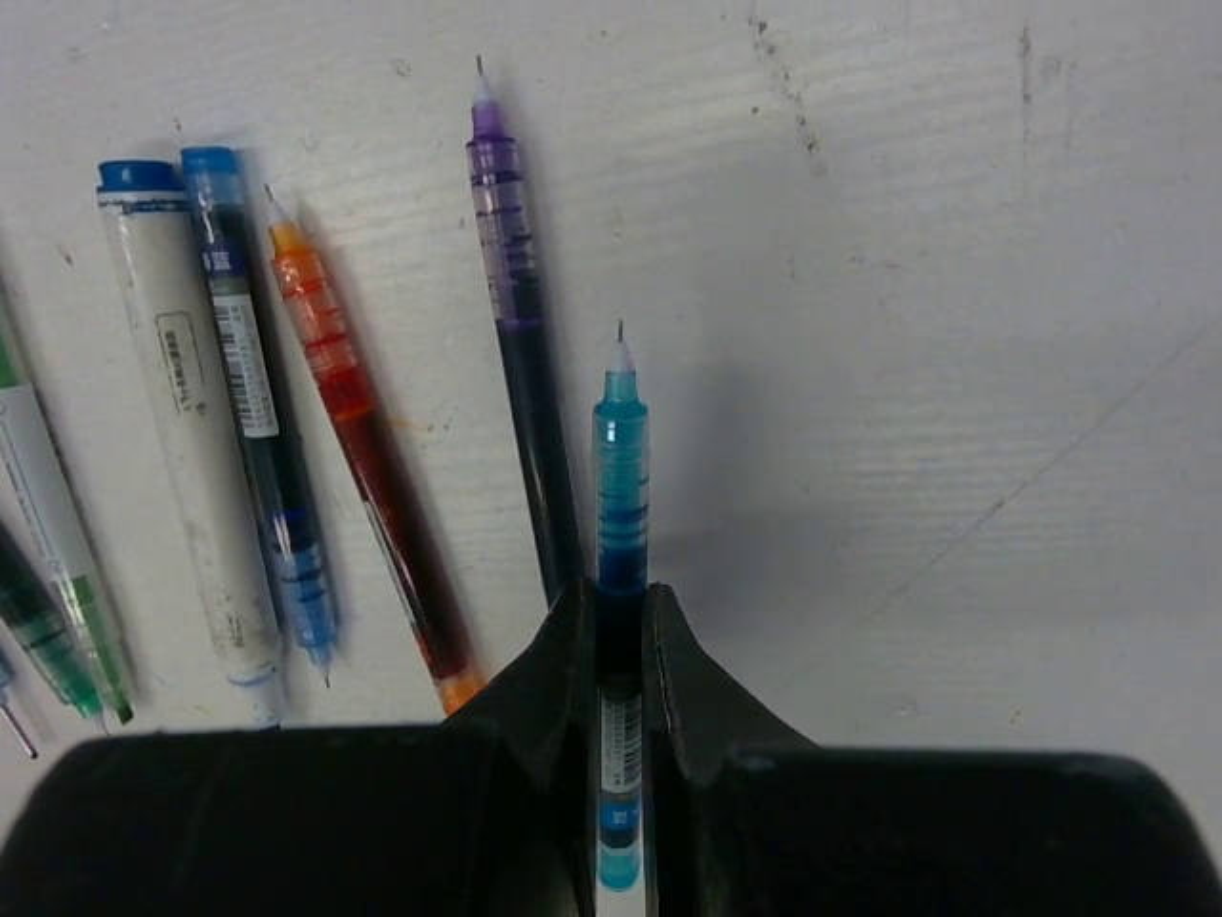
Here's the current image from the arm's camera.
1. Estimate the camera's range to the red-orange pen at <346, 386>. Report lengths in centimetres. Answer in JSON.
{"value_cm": 15.3}
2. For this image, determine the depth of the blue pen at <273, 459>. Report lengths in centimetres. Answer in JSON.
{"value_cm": 16.1}
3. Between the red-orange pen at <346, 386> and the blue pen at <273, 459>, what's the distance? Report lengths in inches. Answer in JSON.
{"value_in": 1.0}
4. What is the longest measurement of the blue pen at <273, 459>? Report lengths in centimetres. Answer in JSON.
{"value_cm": 11.7}
